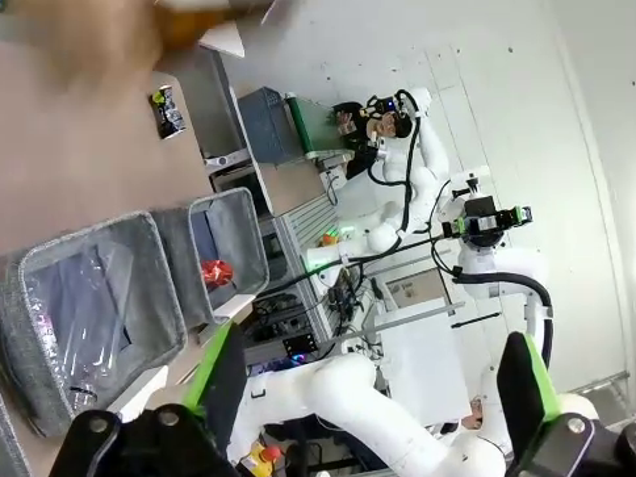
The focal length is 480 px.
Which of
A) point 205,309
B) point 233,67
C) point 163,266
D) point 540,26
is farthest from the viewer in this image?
point 233,67

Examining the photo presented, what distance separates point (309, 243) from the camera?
6.895 ft

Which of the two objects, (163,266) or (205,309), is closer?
(163,266)

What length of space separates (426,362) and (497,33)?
91.86 inches

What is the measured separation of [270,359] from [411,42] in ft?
7.556

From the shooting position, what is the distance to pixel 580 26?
2449 mm

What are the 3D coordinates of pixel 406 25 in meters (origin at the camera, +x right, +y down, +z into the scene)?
(0.609, -1.486, 3.064)

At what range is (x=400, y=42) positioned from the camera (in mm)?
3105

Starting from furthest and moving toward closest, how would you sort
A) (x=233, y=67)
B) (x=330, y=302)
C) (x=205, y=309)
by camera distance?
1. (x=233, y=67)
2. (x=330, y=302)
3. (x=205, y=309)

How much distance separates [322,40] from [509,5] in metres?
1.363

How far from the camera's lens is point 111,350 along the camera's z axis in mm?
642

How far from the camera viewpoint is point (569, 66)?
2.828 m

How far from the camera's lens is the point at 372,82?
10.560ft

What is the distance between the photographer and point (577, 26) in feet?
8.167

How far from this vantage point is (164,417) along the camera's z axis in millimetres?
105

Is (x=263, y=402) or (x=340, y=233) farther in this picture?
(x=340, y=233)

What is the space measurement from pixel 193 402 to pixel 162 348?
2.076ft

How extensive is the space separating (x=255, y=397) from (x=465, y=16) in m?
2.971

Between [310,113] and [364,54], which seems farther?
[364,54]

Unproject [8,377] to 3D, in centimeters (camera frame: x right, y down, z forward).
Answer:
(-35.1, 15.8, 44.4)

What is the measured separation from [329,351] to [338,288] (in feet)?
0.948

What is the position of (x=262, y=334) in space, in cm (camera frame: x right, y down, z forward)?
(-27.1, 46.2, 226.3)

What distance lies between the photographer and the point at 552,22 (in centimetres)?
282.7
